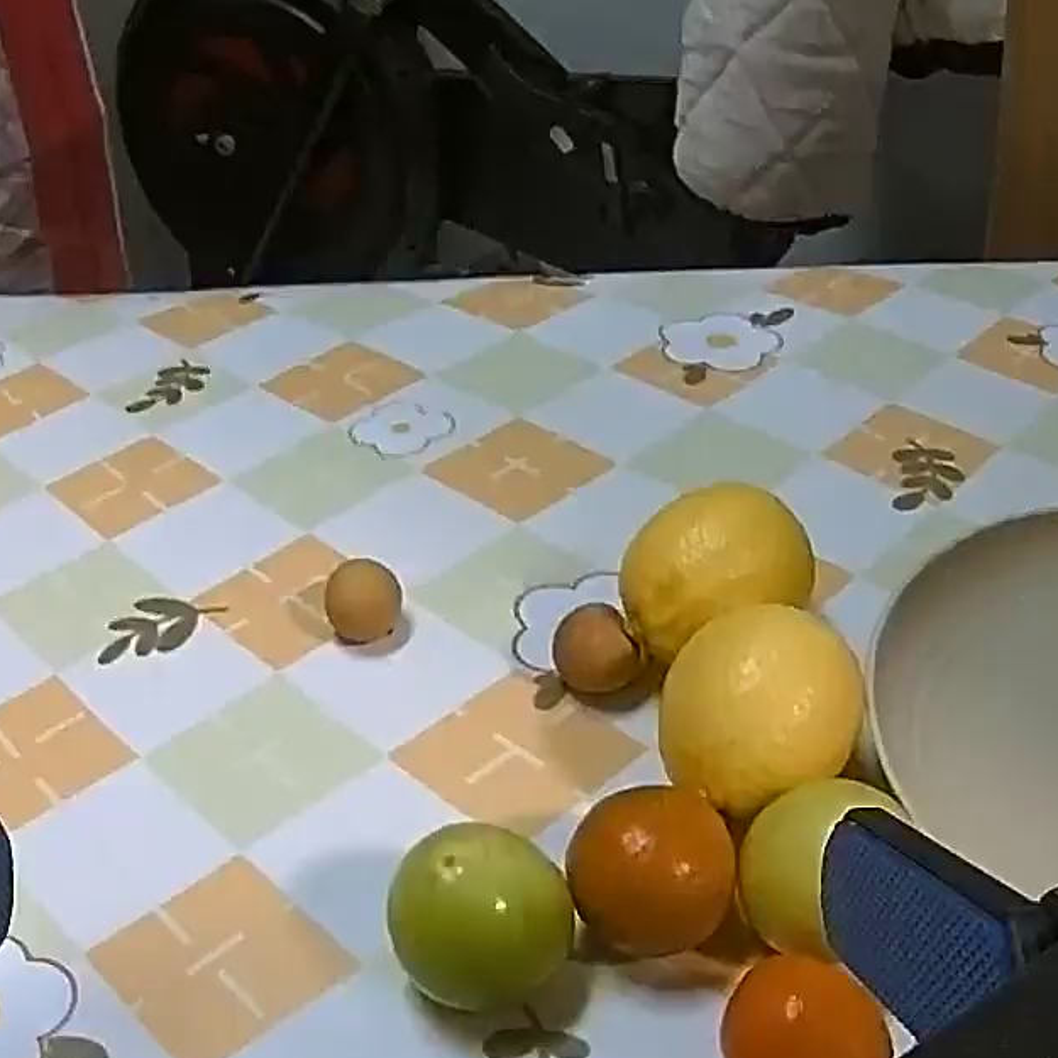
The estimated depth of the small orange at (654, 847) from the camera is 300 millimetres.
The physical width of the small orange at (654, 847) comes out to 41 millimetres.
The distance of the green fruit at (474, 901) from the small orange at (654, 847) is about 47 millimetres.
The exercise bike at (295, 129) appears at a camera distance of 1381 millimetres.
